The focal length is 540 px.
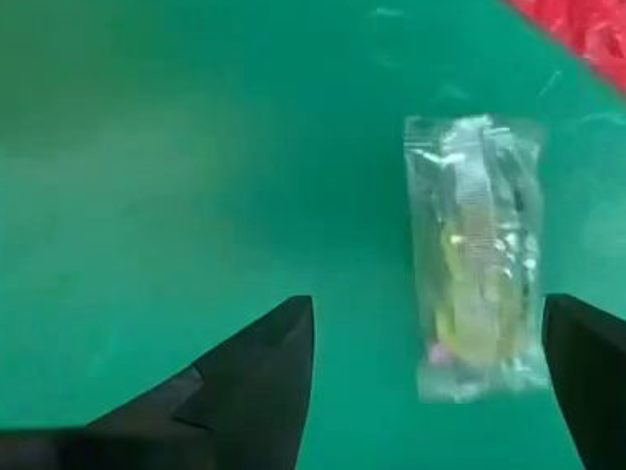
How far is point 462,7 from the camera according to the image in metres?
0.137

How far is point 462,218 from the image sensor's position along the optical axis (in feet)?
0.490

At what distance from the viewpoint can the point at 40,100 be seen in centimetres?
15.9

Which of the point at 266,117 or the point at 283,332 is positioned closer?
the point at 283,332

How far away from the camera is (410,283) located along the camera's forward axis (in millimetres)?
157

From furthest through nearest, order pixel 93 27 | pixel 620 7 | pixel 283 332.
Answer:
pixel 93 27 → pixel 620 7 → pixel 283 332

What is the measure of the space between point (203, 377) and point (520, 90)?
113 millimetres

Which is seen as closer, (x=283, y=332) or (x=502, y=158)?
(x=283, y=332)

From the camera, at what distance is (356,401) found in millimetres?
169

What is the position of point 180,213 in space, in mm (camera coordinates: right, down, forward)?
(-37, -6, 161)

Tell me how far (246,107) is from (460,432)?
0.119 m

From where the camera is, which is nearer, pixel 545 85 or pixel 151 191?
pixel 545 85

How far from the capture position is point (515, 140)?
14.3 cm

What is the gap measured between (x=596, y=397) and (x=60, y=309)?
0.499ft

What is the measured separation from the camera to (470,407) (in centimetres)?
16.5

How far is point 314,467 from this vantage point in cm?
17.7

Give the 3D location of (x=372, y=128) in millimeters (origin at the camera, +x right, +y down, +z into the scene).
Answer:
(17, -29, 148)

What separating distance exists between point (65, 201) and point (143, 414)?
117 mm

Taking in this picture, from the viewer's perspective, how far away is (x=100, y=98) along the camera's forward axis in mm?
156

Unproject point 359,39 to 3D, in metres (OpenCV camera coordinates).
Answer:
(0.013, -0.052, 0.143)

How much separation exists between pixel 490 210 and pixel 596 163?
0.032 m

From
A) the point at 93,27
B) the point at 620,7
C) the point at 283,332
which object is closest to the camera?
the point at 283,332

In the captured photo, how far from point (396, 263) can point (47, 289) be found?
0.104 metres
